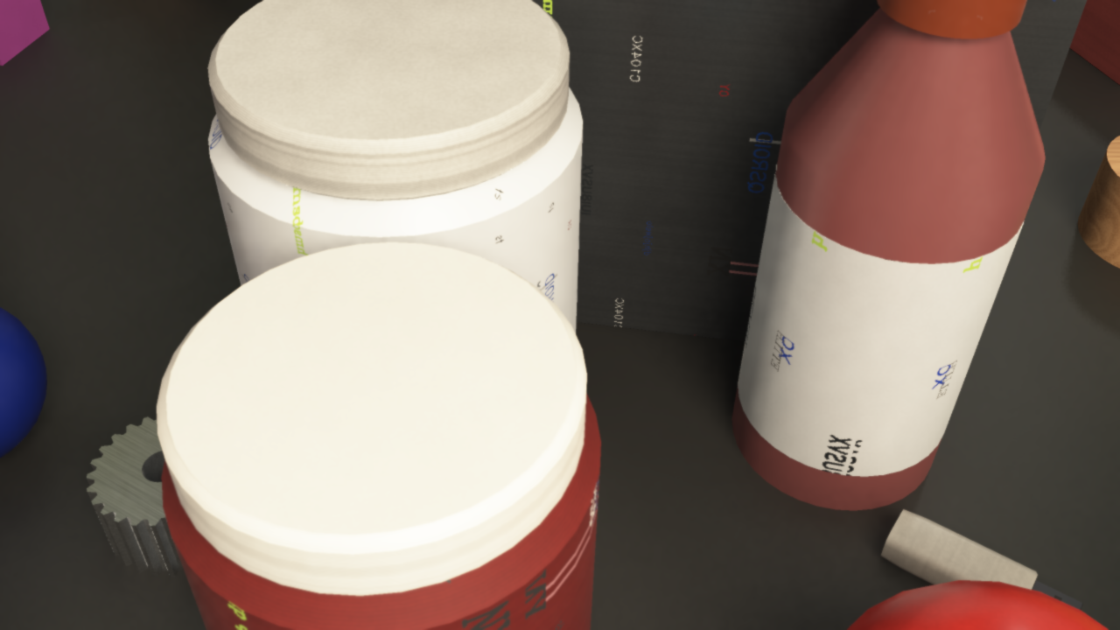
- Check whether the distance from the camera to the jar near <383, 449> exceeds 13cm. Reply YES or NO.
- YES
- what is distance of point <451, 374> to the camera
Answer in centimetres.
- Roughly 19.0cm from the viewpoint.
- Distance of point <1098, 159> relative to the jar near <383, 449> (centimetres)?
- That's roughly 36.0cm.
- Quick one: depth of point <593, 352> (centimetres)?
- It's roughly 35.0cm from the lens.
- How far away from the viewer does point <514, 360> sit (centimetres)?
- The camera is 19.3cm from point <514, 360>.
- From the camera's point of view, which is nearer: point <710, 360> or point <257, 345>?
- Point <257, 345> sits closer.
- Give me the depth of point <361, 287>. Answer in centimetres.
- 20.6cm or so.
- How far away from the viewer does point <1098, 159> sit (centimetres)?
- Close to 43.3cm.
